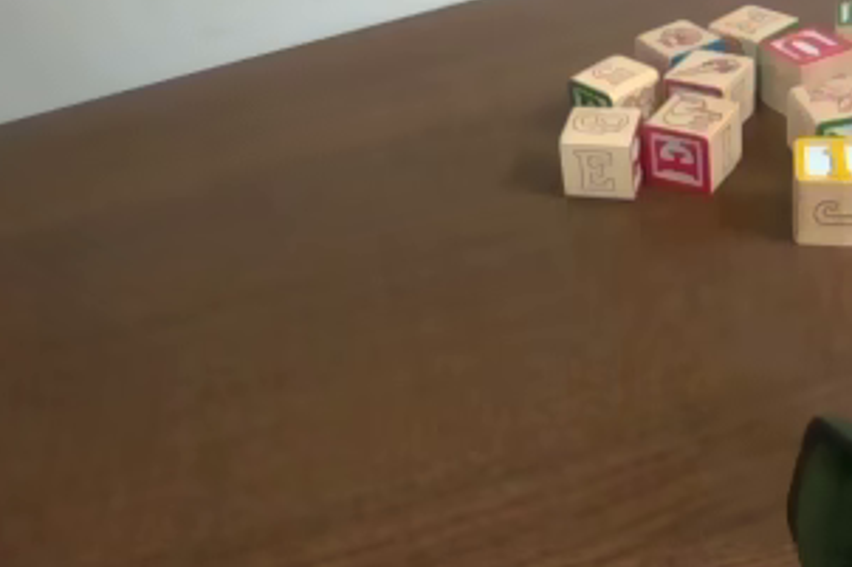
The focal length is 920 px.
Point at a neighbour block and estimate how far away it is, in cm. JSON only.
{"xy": [839, 162], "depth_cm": 34.2}
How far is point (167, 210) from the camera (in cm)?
48.2
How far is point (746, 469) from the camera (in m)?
0.276
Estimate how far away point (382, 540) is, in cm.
28.4
